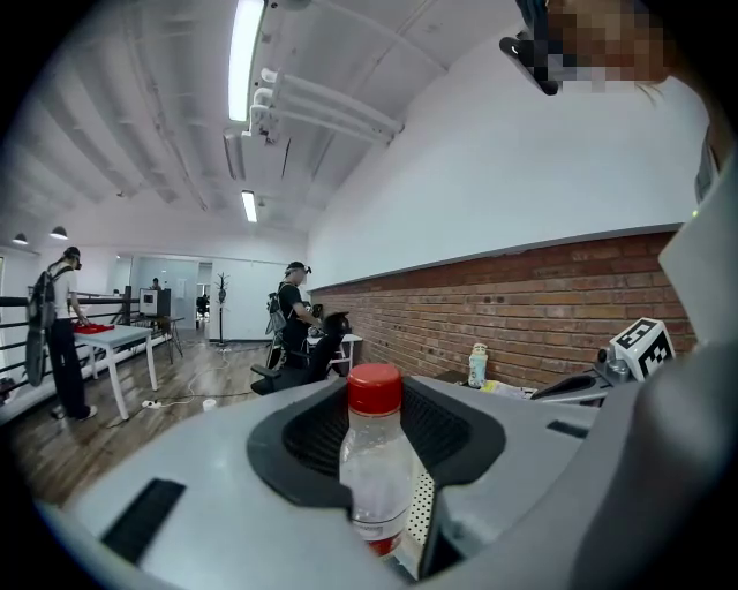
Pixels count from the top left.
Relative to the camera, pixel (416, 350) sits at a depth of four feet.
Measured from the camera, pixel (298, 273) is six feet away.
Judging by eye, pixel (401, 363) is five feet from the camera.
Comparing pixel (412, 150) and pixel (483, 384), the more distant object is pixel (412, 150).
Pixel (351, 206) is at a depth of seven feet.
